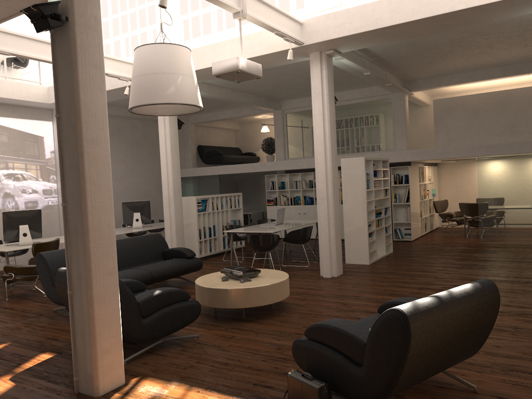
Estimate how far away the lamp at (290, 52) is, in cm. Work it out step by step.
Edge pixels: (290, 42), (290, 60)
True size ≈ 36.2 cm
Apparent size = 60 - 42 = 18 px
Focal length ≈ 460 px
Depth = focal length · true size / apparent size = 460 · 36.2 / 18 = 925.1 cm
